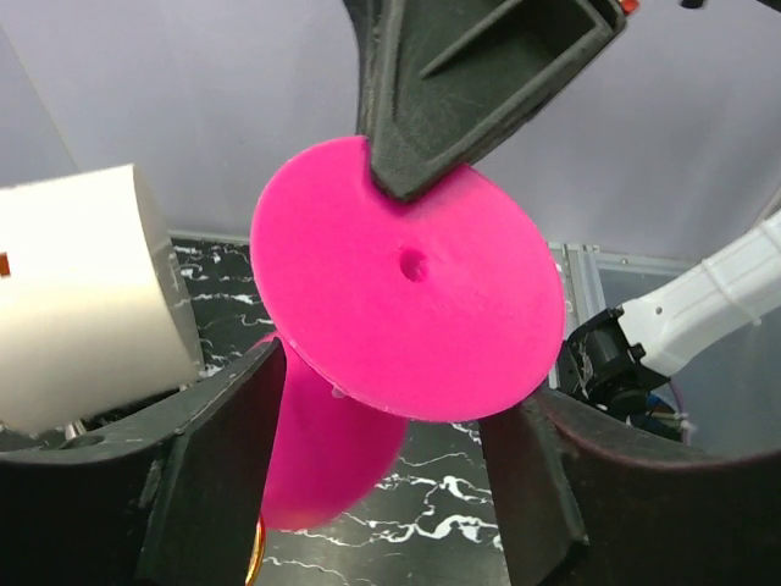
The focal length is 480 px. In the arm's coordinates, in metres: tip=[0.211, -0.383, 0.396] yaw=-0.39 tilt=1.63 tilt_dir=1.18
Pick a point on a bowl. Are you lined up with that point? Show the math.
Bowl: pixel (322, 447)
Spot straight below the gripper: (376, 357)
Error right in the image ≈ -0.019 m
Error up in the image ≈ -0.009 m
Image right, in the arm's axes = (cos(yaw), sin(yaw)) = (cos(-0.39), sin(-0.39)) = (0.925, -0.380)
Image up, in the arm's axes = (-sin(yaw), cos(yaw)) = (0.380, 0.925)
Move = error right × image right + error up × image up = -0.019 × (0.925, -0.380) + (-0.009) × (0.380, 0.925) = (-0.021, -0.001) m
New position = tip + move = (0.211, -0.383) + (-0.021, -0.001) = (0.190, -0.384) m
Distance to move = √((-0.021)² + (-0.001)²) = 0.021 m
Lined up (within 0.02 m)? 0.021 ≥ 0.02, so no
